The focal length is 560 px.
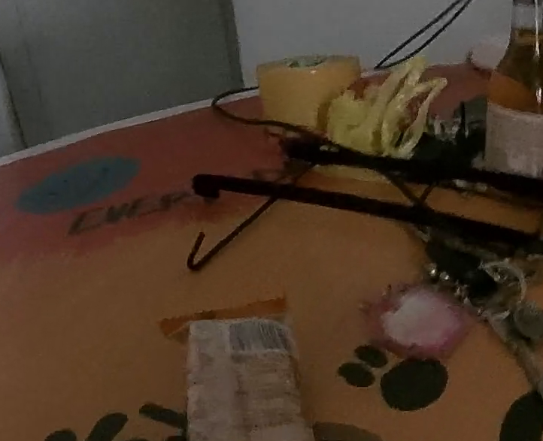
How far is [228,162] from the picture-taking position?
1.306 feet

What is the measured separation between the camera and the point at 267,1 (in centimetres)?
158.4

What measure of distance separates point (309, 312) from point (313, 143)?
0.510ft

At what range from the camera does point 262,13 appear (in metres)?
1.65

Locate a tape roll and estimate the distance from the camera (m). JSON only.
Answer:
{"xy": [307, 87], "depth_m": 0.405}

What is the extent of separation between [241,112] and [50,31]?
4.967 ft

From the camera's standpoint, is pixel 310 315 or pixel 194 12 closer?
pixel 310 315

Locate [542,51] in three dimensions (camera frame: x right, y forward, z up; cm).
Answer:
(15.3, 28.6, 10.2)

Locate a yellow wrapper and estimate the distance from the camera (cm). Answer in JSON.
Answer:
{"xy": [386, 113], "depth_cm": 34.6}

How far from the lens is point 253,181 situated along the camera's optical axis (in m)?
0.33

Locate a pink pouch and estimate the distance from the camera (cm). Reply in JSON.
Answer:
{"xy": [417, 320], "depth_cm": 22.3}

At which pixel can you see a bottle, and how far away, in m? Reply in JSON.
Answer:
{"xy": [529, 98], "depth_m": 0.295}

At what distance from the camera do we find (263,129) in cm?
45.3

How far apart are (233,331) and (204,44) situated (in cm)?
190.7

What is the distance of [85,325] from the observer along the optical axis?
247 mm

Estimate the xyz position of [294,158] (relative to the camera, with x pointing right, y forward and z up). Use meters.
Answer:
(0.015, 0.374, 0.041)

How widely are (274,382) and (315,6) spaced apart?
129.1 centimetres

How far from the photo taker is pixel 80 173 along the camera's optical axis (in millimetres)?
422

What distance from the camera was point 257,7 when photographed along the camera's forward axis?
1666 millimetres

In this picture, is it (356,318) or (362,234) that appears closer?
(356,318)

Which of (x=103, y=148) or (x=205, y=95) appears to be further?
(x=205, y=95)
